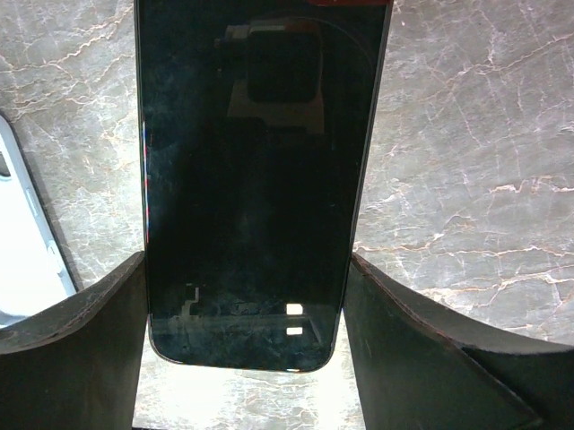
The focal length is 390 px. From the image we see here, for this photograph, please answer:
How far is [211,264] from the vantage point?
13.2cm

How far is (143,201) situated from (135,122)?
4.05 inches

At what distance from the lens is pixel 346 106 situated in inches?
4.64

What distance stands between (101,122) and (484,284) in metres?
0.247

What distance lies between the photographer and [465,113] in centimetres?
20.4

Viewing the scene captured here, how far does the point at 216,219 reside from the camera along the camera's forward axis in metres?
0.127

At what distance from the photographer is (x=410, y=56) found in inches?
7.59

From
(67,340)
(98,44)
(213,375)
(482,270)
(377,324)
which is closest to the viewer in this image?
(67,340)

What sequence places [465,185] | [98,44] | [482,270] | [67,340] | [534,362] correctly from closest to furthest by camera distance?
[534,362] → [67,340] → [98,44] → [465,185] → [482,270]

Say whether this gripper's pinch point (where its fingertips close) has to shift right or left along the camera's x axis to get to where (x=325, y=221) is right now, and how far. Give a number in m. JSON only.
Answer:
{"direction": "right", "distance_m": 0.028}

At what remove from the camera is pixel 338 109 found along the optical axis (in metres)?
0.118

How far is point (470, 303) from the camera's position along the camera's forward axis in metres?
0.254

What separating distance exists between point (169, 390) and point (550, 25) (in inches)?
13.02

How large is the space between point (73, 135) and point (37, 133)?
2.3 centimetres

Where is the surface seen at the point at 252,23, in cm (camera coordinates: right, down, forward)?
(-1.0, -5.4, 10.8)

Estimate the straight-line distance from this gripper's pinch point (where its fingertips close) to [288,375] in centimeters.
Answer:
17.3

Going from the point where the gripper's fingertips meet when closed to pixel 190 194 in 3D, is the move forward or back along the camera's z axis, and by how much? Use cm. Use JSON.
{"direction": "back", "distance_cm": 2.5}

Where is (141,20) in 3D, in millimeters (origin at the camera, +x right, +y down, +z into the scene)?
(-41, -55, 105)

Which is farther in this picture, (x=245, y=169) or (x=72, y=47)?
(x=72, y=47)

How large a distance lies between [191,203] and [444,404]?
0.289 feet

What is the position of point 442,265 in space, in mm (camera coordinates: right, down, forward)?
(94, 31, 243)

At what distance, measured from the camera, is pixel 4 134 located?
0.208m

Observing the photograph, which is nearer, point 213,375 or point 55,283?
point 55,283

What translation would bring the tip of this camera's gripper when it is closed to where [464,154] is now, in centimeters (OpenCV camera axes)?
(10.9, -5.0, 6.5)

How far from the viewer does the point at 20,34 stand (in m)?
0.190

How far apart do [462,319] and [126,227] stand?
205mm

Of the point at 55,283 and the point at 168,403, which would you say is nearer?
the point at 55,283
